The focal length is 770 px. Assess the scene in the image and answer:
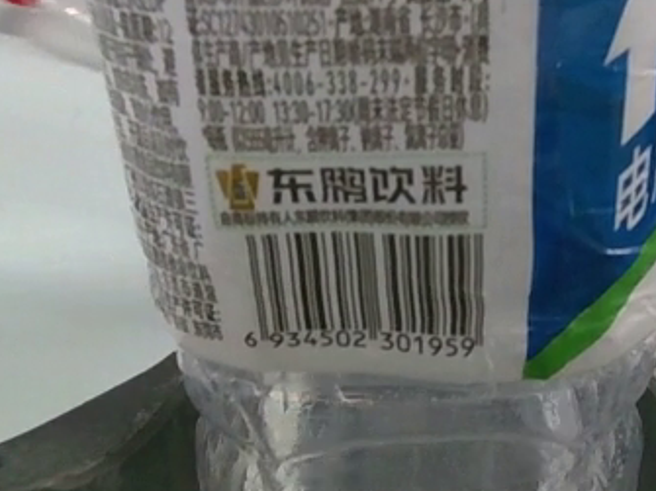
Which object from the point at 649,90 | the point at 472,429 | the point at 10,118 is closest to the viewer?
the point at 649,90

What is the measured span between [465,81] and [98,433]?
0.055 meters

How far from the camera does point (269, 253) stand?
3.24 inches

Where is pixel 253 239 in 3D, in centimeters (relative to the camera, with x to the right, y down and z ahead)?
(-0.8, -0.1, 8.2)

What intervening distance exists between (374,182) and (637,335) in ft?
0.120

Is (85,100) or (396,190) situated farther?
(85,100)

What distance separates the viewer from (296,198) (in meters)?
0.079

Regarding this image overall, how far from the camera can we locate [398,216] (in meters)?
0.079

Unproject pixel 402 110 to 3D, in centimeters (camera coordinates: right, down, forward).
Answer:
(0.7, -1.3, 7.4)

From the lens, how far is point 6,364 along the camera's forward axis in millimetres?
445

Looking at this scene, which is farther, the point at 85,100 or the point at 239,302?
the point at 85,100

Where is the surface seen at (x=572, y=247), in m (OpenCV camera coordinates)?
(0.026, 0.000, 0.077)

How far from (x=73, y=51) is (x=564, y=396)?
574mm

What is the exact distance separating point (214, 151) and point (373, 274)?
0.068 ft

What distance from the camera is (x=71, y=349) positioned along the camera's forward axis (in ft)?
1.502

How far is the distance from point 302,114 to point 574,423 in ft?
0.170

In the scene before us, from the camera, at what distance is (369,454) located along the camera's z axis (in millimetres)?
97

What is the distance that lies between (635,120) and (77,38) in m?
0.593

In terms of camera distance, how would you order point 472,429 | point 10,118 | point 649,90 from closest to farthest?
point 649,90, point 472,429, point 10,118

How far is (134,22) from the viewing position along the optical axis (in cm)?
7.5

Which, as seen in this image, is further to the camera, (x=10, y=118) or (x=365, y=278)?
(x=10, y=118)

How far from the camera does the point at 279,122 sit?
7.6 cm

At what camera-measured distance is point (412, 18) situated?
0.229 ft
